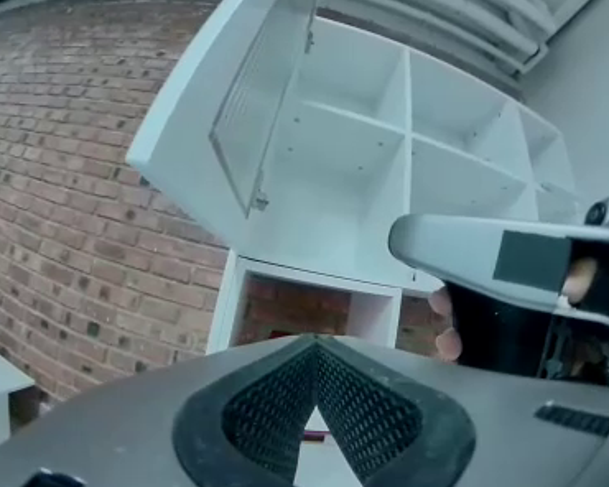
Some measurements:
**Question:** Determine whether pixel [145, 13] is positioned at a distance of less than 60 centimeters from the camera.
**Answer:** no

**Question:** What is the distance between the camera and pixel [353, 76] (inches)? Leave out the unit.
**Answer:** 25.9

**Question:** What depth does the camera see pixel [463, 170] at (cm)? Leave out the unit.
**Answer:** 54.1

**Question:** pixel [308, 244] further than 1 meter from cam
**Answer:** no

